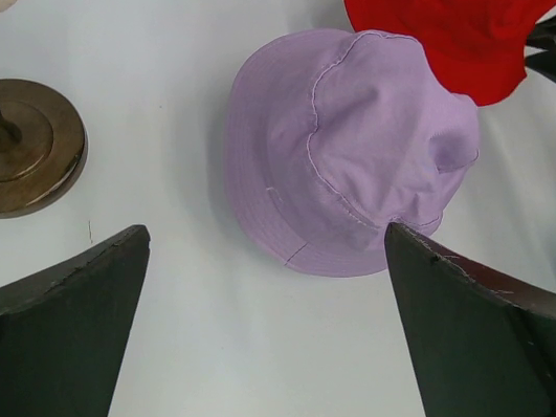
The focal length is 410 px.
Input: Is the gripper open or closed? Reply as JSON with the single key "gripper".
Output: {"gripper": "open"}
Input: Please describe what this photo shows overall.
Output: A lilac bucket hat lies on a pale, plain surface, partly overlapped by something bright red at the top right. A round, brownish metallic object sits at the left edge. Two dark gripper jaws reach in from the lower corners.
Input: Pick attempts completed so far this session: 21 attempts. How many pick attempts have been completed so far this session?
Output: 21 attempts have been completed so far this session.
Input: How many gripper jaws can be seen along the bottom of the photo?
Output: Two jaws.
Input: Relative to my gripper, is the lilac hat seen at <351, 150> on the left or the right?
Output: right
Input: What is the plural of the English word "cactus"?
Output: The plural of "cactus" is "cacti", though "cactuses" is also accepted.
